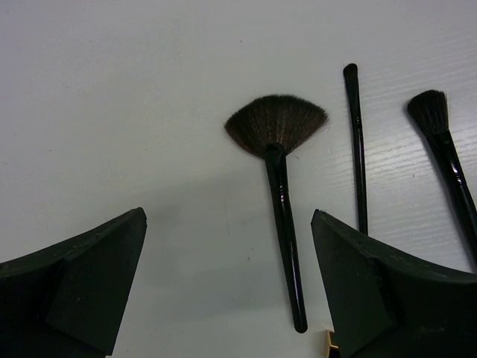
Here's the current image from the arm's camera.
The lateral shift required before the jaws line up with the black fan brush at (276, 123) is four centimetres to the right.
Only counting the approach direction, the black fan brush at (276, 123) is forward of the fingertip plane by ten centimetres.
